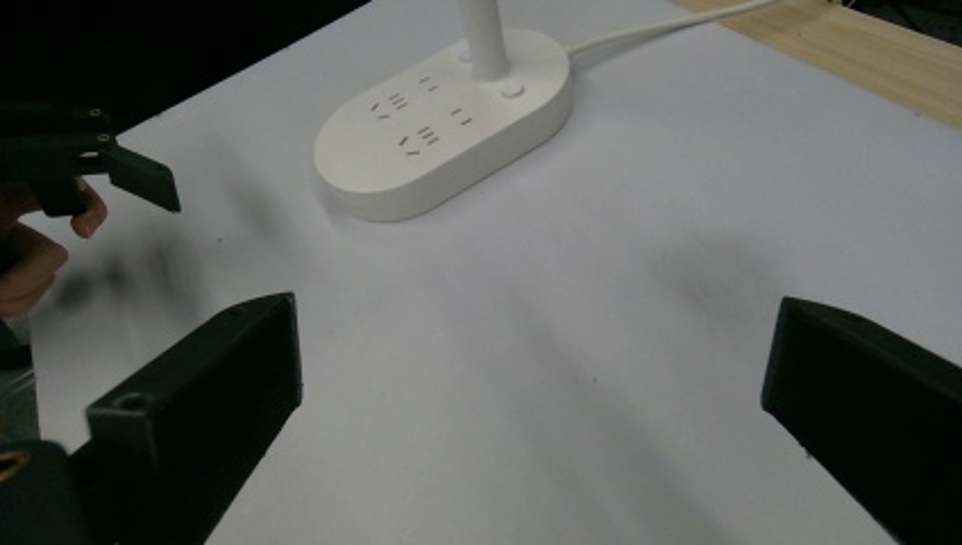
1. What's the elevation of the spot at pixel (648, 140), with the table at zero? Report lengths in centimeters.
0.0 centimetres
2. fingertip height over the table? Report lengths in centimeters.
13.1 centimetres
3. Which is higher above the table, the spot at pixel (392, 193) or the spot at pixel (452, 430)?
the spot at pixel (392, 193)
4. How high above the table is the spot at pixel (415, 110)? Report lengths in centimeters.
3.0 centimetres
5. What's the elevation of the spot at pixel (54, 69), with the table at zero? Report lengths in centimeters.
4.9 centimetres
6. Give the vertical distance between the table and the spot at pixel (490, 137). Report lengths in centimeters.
2.9 centimetres
